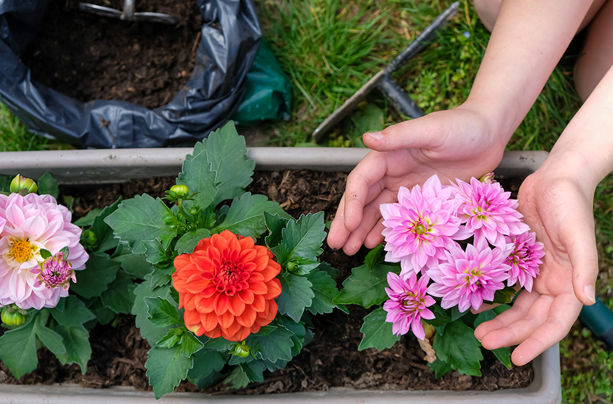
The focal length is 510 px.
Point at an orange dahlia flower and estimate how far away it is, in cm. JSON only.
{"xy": [227, 286], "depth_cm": 37.0}
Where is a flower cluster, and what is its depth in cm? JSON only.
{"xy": [445, 257], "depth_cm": 41.6}
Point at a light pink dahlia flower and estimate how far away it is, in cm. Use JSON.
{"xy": [420, 226], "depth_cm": 41.4}
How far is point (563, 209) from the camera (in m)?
0.45
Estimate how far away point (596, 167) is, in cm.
48.7
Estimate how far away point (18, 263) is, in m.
0.43
